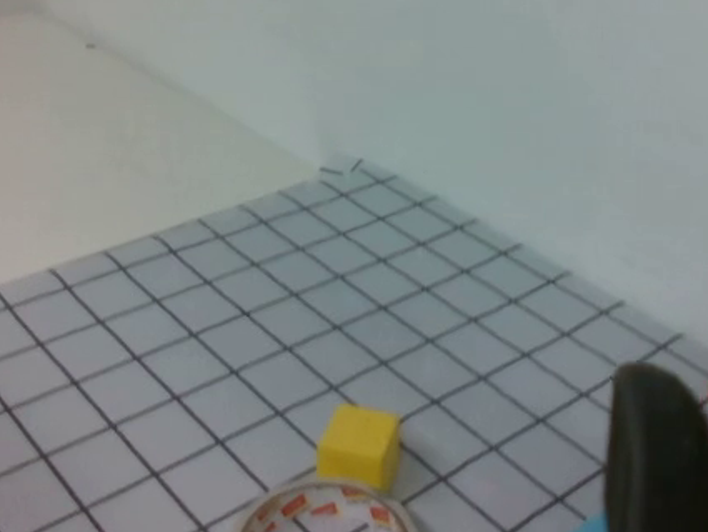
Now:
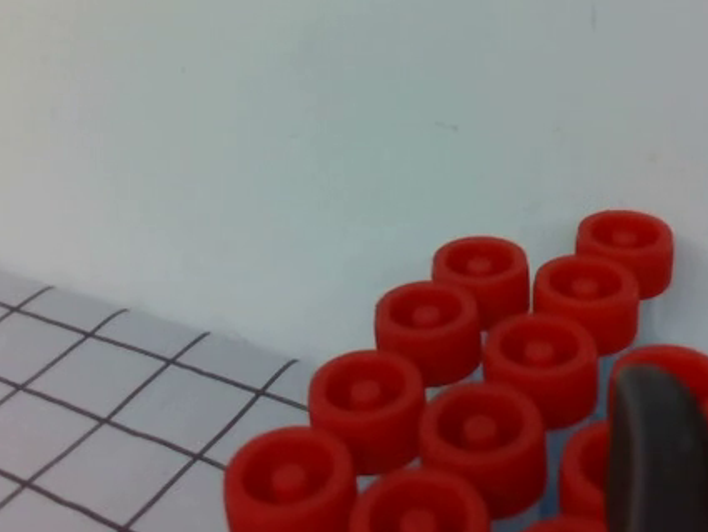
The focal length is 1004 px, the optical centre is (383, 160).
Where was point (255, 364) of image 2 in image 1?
[656, 331]
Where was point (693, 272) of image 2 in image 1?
out of view
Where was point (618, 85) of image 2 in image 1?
out of view
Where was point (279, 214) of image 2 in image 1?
out of view
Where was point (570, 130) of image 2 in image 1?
out of view
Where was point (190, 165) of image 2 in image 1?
[658, 198]
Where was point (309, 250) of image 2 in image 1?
out of view
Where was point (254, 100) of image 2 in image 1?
out of view
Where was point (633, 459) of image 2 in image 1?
on the gripper
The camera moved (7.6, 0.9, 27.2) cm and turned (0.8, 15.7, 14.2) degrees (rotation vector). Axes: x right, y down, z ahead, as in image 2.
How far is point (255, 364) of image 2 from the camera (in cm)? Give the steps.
Same point in image 1: (656, 331)
Lens distortion: small
With the camera's turn undone = (656, 331) rotated by (-0.8, -15.7, -14.2) degrees = (411, 302)
Shift in x = 411 - 255 = 156 px
Pixels from centre = 411 - 383 = 28 px
Depth = (focal length × move right - pixels from centre × move ahead) / shift = (1004 × 7.6 - 28 × 27.2) / 156 = (7630.4 - 761.6) / 156 = 6868.8 / 156 = 44.0 cm
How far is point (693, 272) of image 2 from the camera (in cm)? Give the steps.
Same point in image 1: out of view, so can't triangulate
Depth by eye ≈ 31.5 cm
